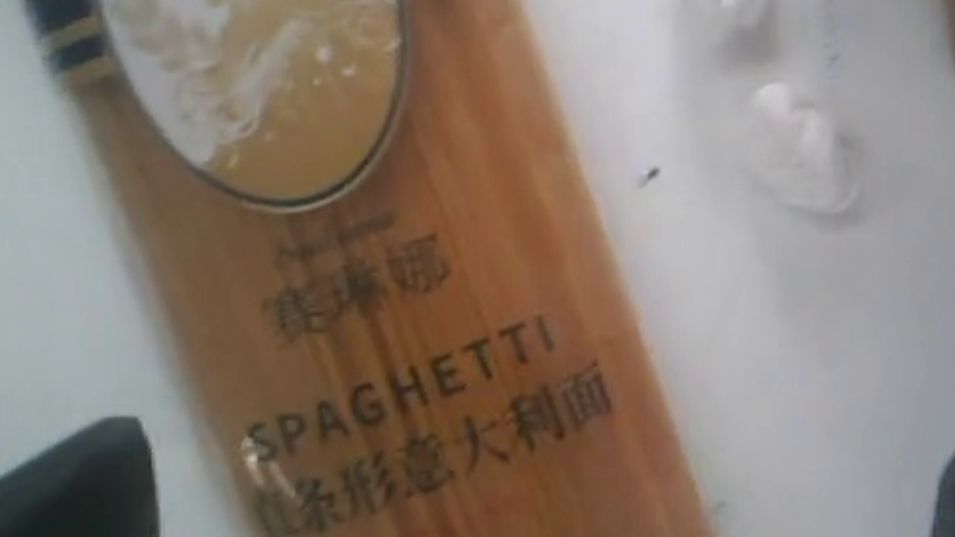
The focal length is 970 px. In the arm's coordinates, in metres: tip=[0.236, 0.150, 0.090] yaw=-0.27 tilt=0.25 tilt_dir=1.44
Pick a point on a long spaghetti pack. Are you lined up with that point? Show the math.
Long spaghetti pack: at (439, 408)
Where the gripper would land: (557, 387)
Gap right in the image ≈ -0.021 m
Gap up in the image ≈ -0.004 m
Image right, in the arm's axes = (cos(yaw), sin(yaw)) = (cos(-0.27), sin(-0.27)) = (0.964, -0.267)
Image up, in the arm's axes = (-sin(yaw), cos(yaw)) = (0.267, 0.964)
Move = gap right · image right + gap up · image up = -0.021 · (0.964, -0.267) + (-0.004) · (0.267, 0.964) = (-0.021, 0.002) m
Target = tip + move = (0.236, 0.150) + (-0.021, 0.002) = (0.215, 0.152) m
Distance to move = √((-0.021)² + 0.002²) = 0.021 m
Lined up (within 0.02 m)? 0.021 ≥ 0.02, so no
